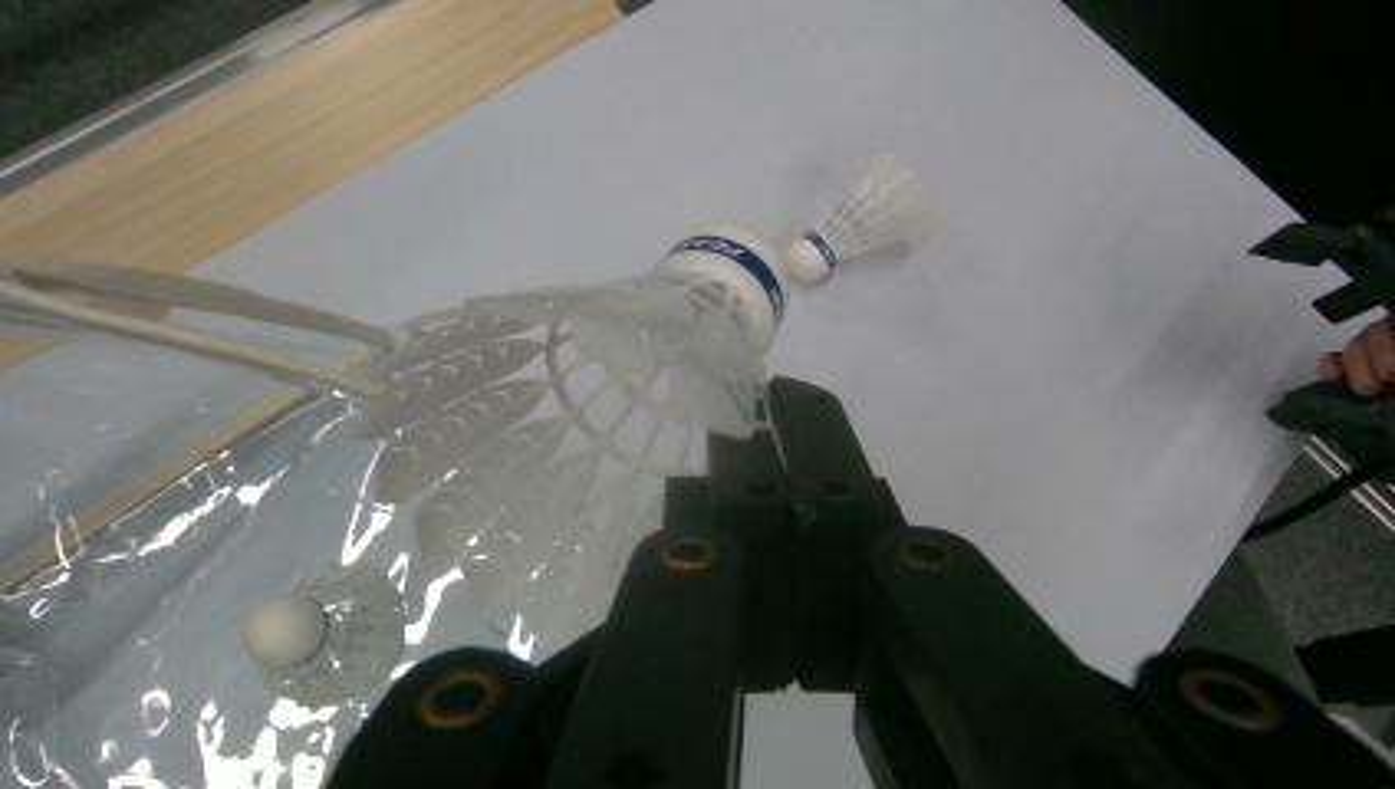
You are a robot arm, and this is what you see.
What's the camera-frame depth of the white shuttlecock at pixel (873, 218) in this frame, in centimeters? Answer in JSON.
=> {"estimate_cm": 39.9}
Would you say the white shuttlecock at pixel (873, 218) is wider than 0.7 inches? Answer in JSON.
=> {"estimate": true}
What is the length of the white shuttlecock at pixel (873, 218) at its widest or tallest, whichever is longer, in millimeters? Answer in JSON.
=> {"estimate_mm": 78}
